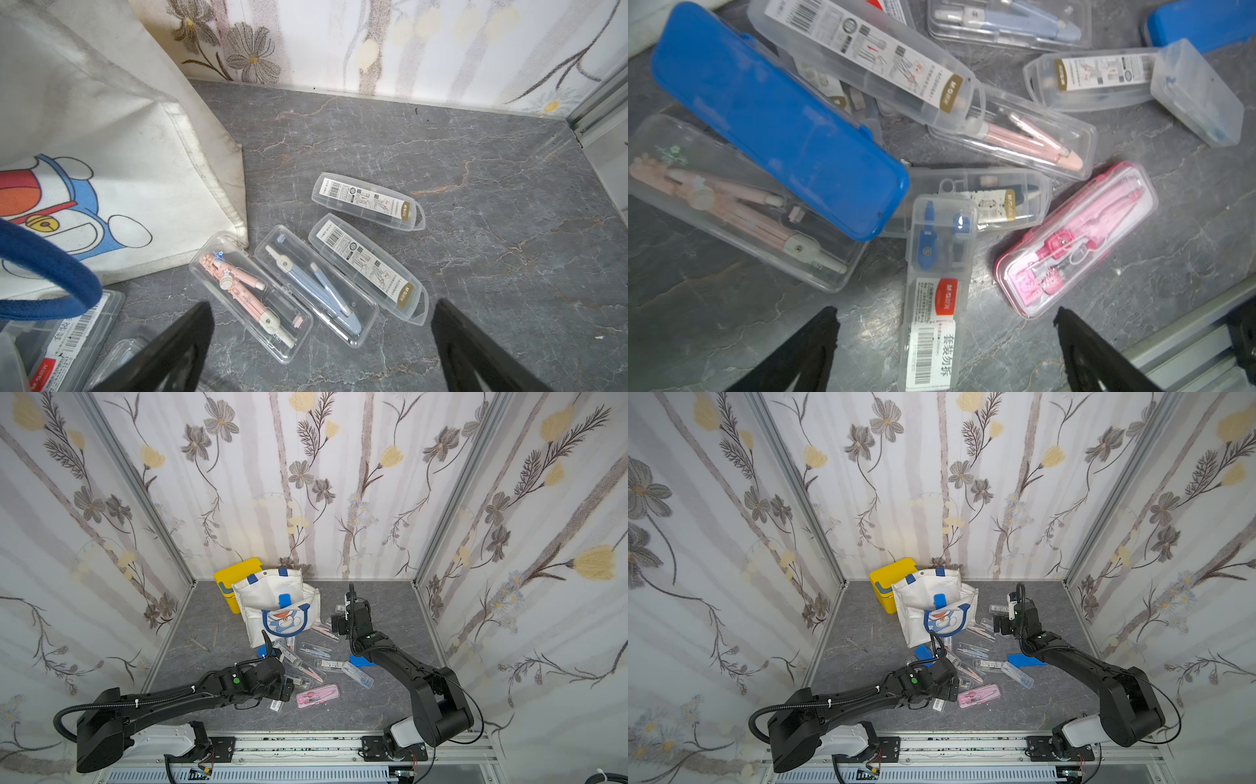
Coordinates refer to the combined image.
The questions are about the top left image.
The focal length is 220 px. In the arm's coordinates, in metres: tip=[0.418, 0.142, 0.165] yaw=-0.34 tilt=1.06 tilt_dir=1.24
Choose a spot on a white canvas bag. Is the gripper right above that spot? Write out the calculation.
White canvas bag: pixel (118, 135)
Where the gripper would land: (321, 337)
Gap right in the picture ≈ -0.124 m
Gap up in the picture ≈ 0.089 m
Picture right, in the arm's axes = (cos(yaw), sin(yaw)) = (cos(-0.34), sin(-0.34)) = (0.943, -0.333)
Picture up, in the arm's axes = (-sin(yaw), cos(yaw)) = (0.333, 0.943)
Move = gap right · picture right + gap up · picture up = -0.124 · (0.943, -0.333) + 0.089 · (0.333, 0.943) = (-0.087, 0.125) m
Goal = tip + move = (0.418, 0.142) + (-0.087, 0.125) = (0.331, 0.267) m
Length of the move = √((-0.087)² + 0.125²) = 0.152 m
Lined up (within 0.02 m)? 0.152 ≥ 0.02, so no
